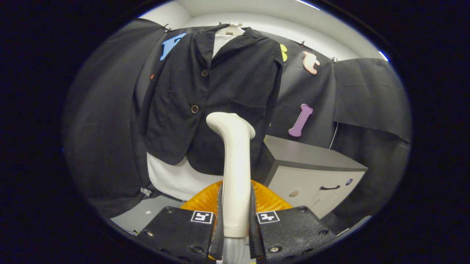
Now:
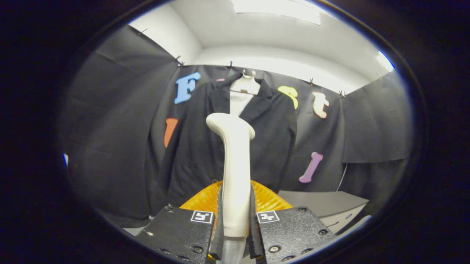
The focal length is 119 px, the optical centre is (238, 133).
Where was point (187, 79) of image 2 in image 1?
[174, 39]
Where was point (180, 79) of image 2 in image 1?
[167, 40]
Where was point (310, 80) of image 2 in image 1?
[302, 42]
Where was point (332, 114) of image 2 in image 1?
[323, 73]
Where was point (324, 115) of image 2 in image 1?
[314, 71]
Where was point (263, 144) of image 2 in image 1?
[247, 71]
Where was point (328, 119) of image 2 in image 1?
[319, 77]
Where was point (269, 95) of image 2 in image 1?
[254, 36]
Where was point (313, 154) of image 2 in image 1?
[303, 105]
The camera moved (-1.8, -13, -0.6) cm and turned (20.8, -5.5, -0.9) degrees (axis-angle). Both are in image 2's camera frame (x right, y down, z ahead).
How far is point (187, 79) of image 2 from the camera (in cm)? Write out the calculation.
Match in image 1: (174, 39)
Lens distortion: too large to triangulate
Depth ≈ 95.7 cm
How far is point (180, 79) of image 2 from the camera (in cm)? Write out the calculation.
Match in image 1: (167, 40)
Lens distortion: too large to triangulate
Depth ≈ 96.0 cm
